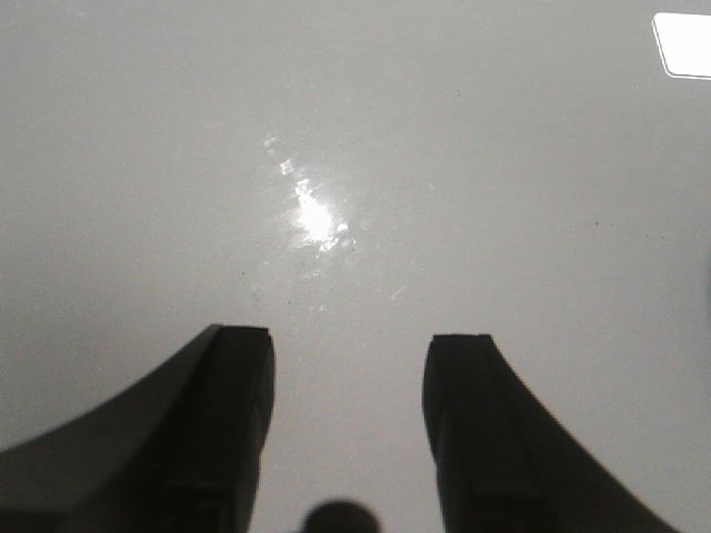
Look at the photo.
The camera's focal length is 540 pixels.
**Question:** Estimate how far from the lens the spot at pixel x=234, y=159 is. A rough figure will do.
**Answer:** ~0.38 metres.

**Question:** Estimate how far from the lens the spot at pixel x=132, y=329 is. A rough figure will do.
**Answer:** ~0.32 metres.

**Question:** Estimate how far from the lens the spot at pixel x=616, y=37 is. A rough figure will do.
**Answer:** ~0.45 metres.

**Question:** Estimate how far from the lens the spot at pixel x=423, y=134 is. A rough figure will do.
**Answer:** ~0.40 metres.

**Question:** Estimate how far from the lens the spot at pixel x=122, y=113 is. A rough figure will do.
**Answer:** ~0.40 metres.

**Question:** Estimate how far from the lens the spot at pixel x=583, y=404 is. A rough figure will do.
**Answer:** ~0.31 metres.

